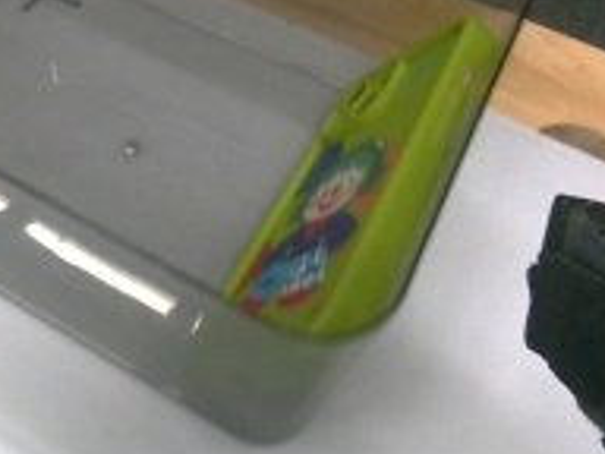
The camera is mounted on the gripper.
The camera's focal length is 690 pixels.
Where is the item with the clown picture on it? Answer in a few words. In the clear plastic bin.
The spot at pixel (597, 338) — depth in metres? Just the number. 0.088
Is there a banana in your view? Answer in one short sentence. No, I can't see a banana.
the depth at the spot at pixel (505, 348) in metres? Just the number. 0.271
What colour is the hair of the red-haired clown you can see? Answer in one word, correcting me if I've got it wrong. Green
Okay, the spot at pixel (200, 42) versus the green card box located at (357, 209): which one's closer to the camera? green card box located at (357, 209)
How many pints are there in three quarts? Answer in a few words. Six pints.
